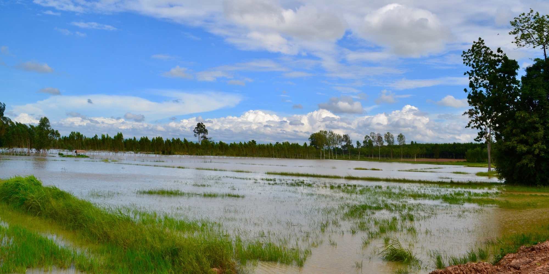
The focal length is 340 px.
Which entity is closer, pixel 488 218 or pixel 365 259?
pixel 365 259

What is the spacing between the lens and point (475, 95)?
3234cm

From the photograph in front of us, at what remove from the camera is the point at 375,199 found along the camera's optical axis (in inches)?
832

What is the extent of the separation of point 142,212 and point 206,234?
15.7 ft

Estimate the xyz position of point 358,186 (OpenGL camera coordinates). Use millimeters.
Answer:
(7649, -4465, -30750)

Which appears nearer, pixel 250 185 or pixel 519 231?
pixel 519 231

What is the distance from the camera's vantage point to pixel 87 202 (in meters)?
14.1

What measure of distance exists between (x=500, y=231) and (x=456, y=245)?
310 cm

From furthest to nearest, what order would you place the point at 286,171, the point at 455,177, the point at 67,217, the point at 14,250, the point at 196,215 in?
the point at 286,171
the point at 455,177
the point at 196,215
the point at 67,217
the point at 14,250

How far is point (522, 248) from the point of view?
789 cm

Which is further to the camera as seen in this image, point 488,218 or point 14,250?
point 488,218

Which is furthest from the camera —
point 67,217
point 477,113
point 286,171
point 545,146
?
point 286,171

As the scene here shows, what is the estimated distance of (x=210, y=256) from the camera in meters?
7.79

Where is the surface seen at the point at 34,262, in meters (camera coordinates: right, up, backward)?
(-5.22, -2.73, -7.37)

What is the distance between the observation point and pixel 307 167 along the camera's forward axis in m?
74.4

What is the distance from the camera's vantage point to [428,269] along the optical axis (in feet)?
26.7

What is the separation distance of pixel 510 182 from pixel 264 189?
2303cm

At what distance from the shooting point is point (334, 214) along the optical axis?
15750 millimetres

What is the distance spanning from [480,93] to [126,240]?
33.3 metres

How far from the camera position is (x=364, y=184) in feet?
106

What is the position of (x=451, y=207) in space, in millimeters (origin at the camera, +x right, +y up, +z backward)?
(9572, -3839, -18359)

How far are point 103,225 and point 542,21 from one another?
34.3 m

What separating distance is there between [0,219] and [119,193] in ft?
33.5
